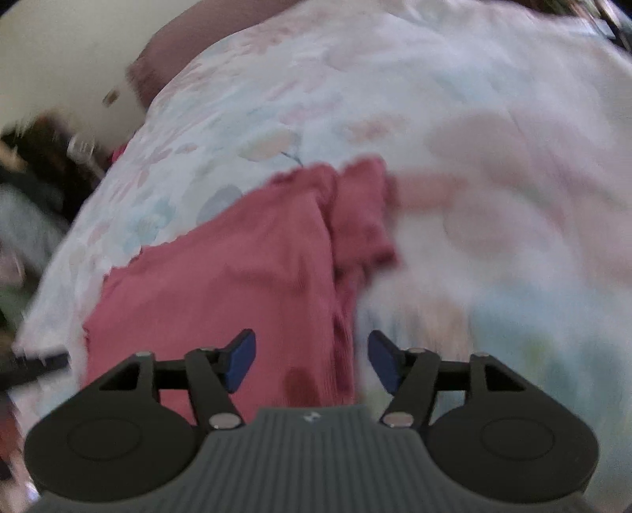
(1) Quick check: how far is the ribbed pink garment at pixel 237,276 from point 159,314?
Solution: About 105 mm, straight-line.
